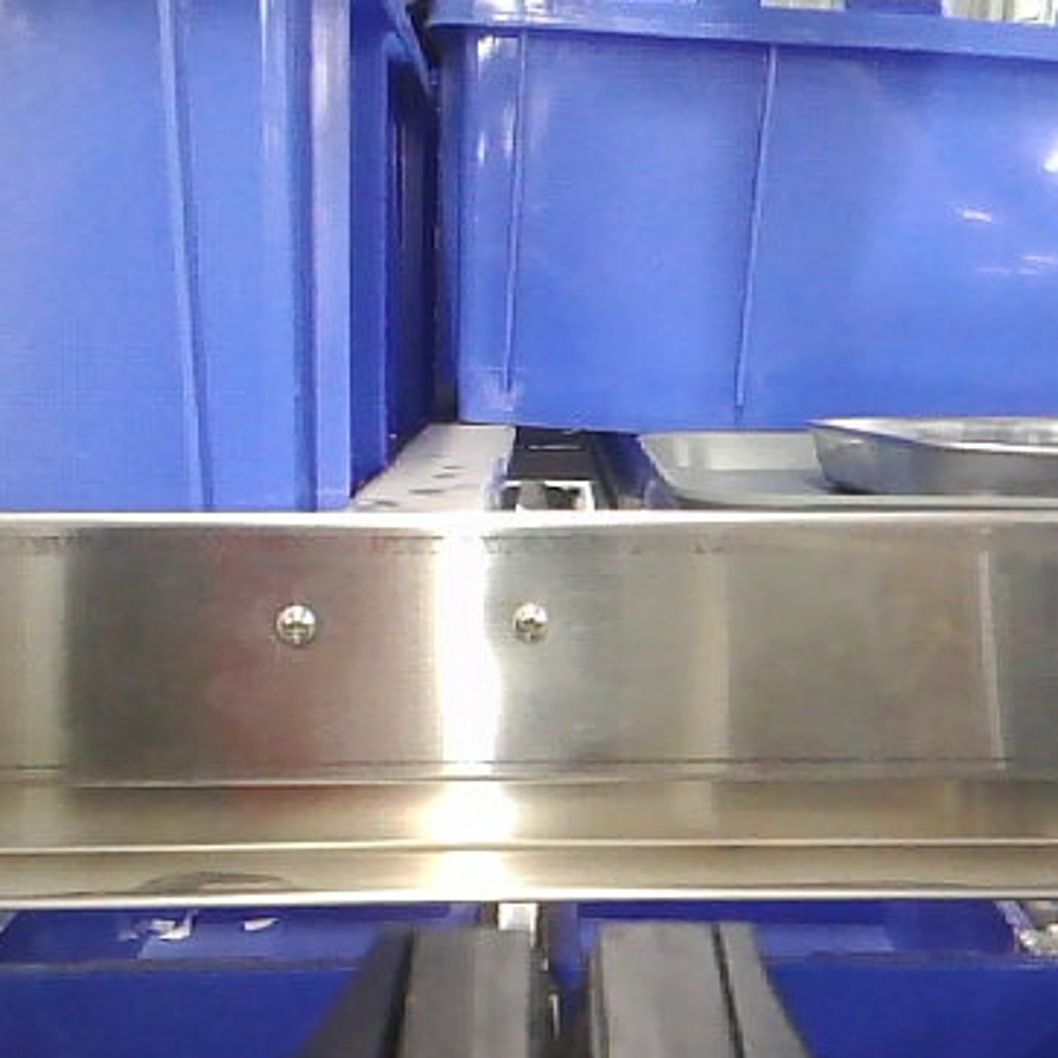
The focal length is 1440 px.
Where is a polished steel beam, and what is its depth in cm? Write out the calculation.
Position in the image: (805, 654)
Edges: (570, 516), (572, 892)
Size in pixels = √((572 − 570)² + (892 − 516)²) = 376 px
Physical size ≈ 9.3 cm
Distance = focal length × physical size ÷ size in pixels = 1440 × 9.3 ÷ 376 = 35.6 cm
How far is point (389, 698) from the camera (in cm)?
34.9
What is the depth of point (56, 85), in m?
0.349
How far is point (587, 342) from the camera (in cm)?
60.1
